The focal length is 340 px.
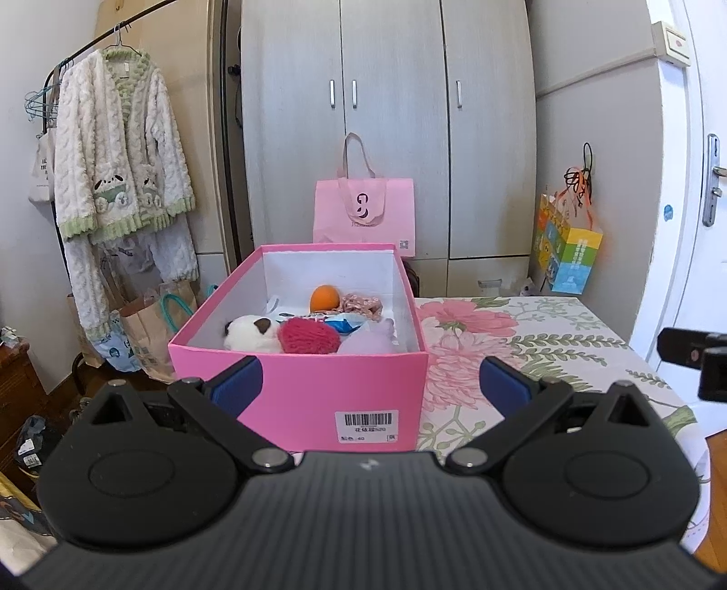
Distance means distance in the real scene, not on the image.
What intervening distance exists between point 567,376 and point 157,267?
1373mm

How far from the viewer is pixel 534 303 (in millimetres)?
538

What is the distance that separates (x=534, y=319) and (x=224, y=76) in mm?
1260

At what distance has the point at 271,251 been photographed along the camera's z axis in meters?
0.491

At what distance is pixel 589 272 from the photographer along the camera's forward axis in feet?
2.558

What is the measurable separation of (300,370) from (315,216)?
0.855 metres

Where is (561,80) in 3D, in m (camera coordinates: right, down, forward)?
(0.645, -0.668, 0.849)

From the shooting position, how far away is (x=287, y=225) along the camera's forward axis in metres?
1.149

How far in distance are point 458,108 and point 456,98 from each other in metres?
0.035

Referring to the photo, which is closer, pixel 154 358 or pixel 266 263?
pixel 266 263

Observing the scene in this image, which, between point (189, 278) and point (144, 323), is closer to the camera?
point (144, 323)

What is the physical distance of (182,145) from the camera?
3.629 ft

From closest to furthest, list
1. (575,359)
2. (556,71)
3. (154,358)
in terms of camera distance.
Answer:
(575,359) < (556,71) < (154,358)

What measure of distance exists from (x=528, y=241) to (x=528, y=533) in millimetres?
1322

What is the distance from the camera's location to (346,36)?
36.01 inches

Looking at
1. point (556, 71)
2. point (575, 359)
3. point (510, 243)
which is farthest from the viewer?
point (510, 243)

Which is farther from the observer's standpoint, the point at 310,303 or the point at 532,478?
the point at 310,303

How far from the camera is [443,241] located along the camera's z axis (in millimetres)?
1191

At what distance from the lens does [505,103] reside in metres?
1.009

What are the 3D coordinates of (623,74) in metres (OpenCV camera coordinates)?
(0.620, -0.500, 0.525)

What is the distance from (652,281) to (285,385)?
771 mm

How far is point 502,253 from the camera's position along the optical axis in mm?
1218

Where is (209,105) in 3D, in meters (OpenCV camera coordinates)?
(-0.604, -0.666, 1.067)
